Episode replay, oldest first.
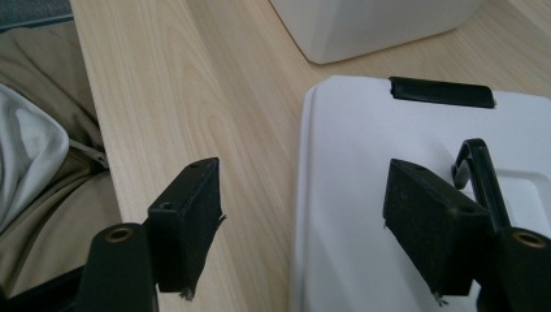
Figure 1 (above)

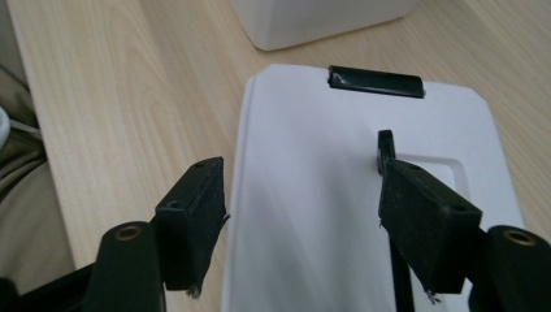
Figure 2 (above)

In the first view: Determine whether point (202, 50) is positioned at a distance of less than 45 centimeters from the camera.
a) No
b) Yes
b) Yes
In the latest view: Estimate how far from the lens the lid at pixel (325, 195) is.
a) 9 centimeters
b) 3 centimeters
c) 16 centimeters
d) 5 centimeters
c) 16 centimeters
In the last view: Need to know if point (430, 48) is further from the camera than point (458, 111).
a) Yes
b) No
a) Yes
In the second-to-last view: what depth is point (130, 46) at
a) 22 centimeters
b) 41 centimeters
a) 22 centimeters
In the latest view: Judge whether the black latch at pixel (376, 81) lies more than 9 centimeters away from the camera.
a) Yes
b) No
a) Yes
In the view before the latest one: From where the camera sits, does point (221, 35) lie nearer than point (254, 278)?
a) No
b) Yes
a) No
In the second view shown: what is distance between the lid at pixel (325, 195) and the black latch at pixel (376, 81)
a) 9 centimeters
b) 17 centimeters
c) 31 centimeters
a) 9 centimeters
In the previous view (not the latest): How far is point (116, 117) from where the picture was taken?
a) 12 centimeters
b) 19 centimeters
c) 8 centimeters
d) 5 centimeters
b) 19 centimeters
